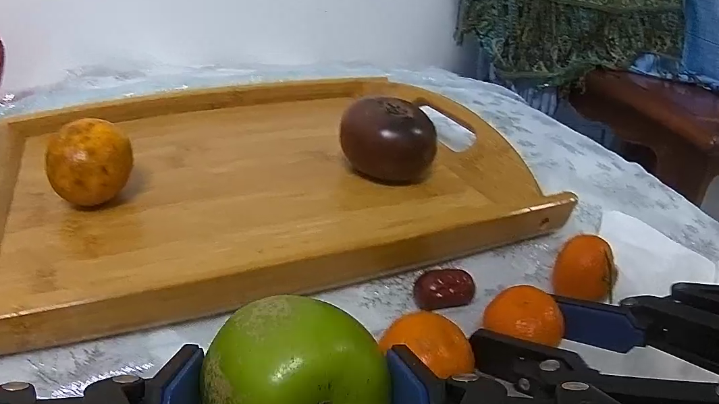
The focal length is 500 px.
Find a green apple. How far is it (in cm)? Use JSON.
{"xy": [294, 375], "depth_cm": 12.1}
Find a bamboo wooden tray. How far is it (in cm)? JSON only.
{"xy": [242, 202], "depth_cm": 29.7}
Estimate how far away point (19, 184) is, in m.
0.307
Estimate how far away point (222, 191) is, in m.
0.304
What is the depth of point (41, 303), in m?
0.187
